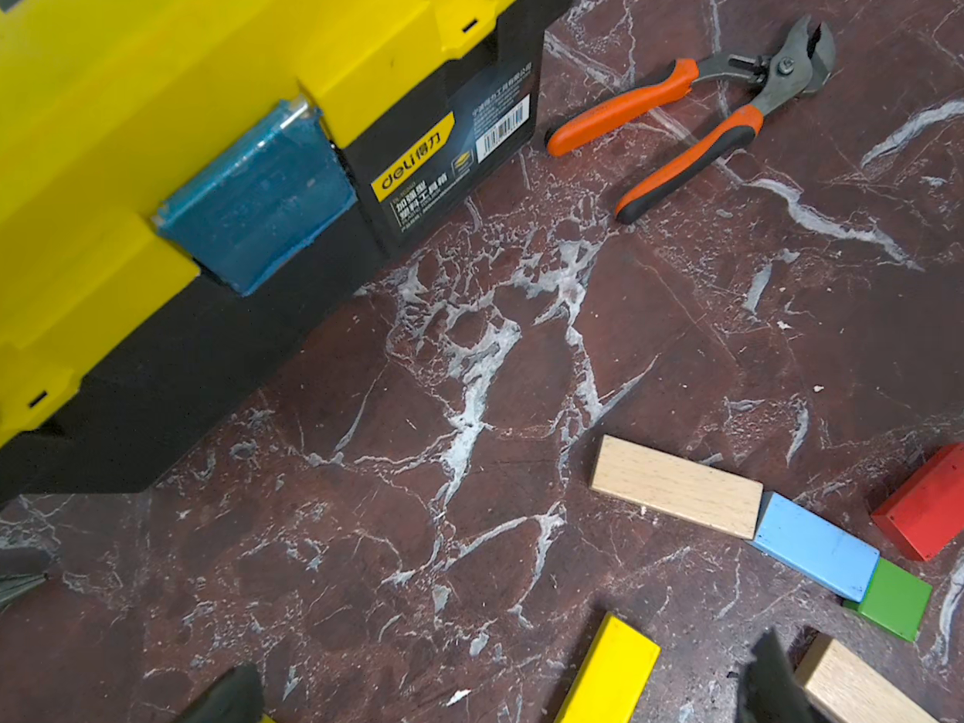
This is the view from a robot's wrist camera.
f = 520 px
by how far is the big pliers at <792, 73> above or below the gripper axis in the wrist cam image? That's 108 millimeters up, gripper frame.
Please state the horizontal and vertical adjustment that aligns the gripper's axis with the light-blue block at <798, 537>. To line the gripper up with the light-blue block at <798, 537> in its own frame, it should move 163 millimeters to the right and 104 millimeters down.
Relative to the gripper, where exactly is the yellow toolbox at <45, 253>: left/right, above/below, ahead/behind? It's 140 millimeters to the left, 51 millimeters up and 100 millimeters forward.
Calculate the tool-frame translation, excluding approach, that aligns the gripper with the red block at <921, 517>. The alignment correction needed for the red block at <921, 517> in the tool frame is 229 millimeters to the right and 95 millimeters down.
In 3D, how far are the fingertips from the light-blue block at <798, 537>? 247 millimeters from the fingertips.
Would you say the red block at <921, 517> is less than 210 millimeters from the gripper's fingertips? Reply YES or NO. NO
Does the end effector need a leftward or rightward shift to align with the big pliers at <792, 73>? From what I can see, right.
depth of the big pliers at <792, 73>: About 337 millimeters.
